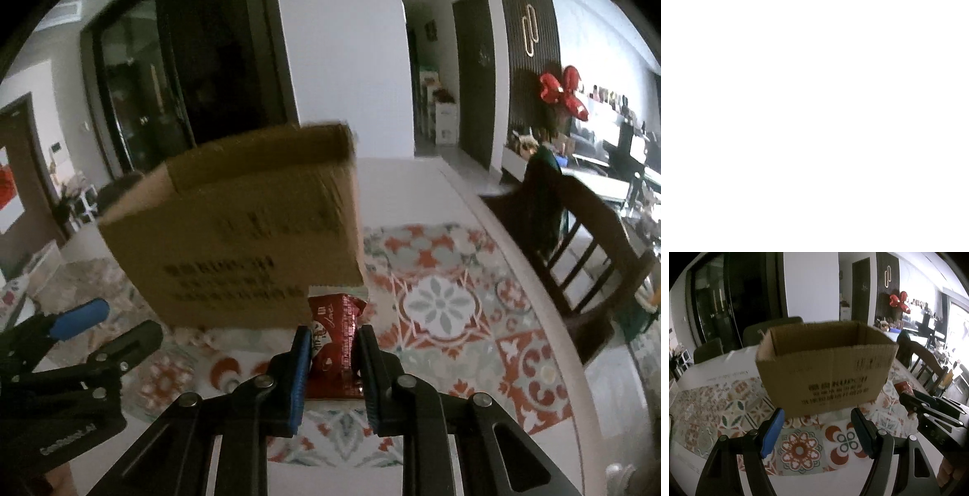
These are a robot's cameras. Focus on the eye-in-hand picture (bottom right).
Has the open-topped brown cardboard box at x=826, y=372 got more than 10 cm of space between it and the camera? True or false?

true

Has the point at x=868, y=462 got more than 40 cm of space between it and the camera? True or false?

false

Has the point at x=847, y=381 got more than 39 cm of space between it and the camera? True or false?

false

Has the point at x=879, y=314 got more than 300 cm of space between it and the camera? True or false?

false

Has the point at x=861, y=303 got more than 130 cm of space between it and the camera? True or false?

true

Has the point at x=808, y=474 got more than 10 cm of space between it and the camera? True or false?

true

